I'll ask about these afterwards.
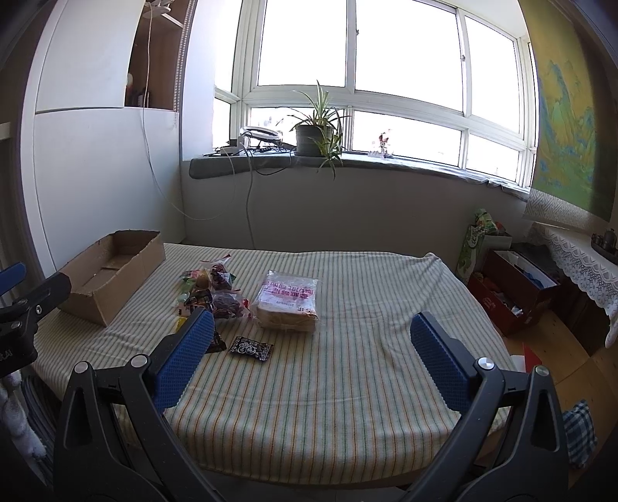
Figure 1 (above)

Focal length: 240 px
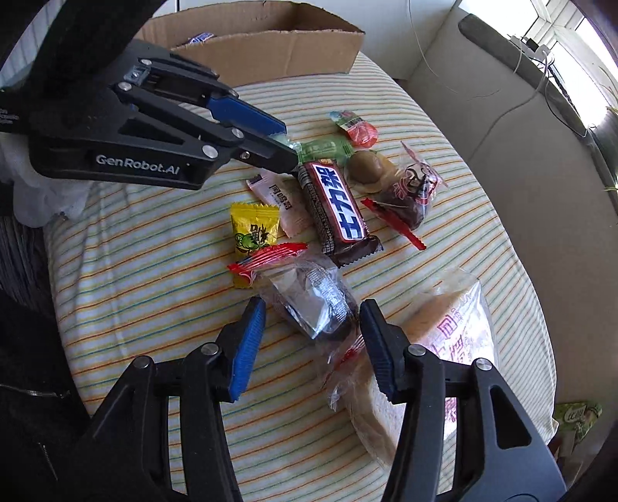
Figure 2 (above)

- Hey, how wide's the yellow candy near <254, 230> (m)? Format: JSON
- {"estimate_m": 0.024}
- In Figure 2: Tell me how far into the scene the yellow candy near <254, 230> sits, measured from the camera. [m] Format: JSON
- {"estimate_m": 0.124}
